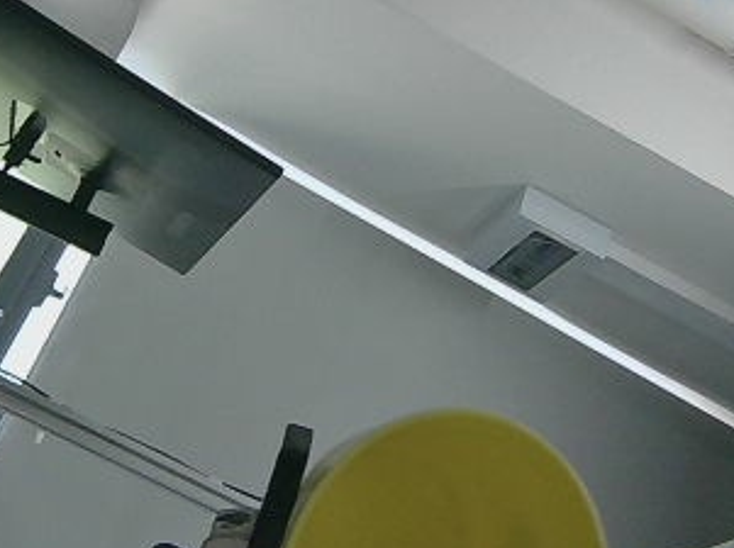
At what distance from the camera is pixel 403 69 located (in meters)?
2.528

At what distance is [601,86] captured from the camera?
2515 mm

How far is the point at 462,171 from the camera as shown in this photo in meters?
2.755

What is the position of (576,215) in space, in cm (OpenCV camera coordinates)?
(49.8, -14.2, 274.1)

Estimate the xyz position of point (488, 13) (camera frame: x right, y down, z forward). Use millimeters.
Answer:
(268, -573, 2470)

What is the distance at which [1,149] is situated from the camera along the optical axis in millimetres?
1332

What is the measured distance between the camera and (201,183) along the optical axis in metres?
1.110

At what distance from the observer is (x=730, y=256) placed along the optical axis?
2720 mm

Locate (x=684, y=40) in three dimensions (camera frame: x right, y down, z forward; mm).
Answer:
(740, -548, 2661)

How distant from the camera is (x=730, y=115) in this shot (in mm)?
2631

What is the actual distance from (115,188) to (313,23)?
4.408 ft

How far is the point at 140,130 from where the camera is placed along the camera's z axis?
106.2cm

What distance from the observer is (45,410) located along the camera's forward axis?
4.459 ft

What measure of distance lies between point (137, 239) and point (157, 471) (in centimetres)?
28.0
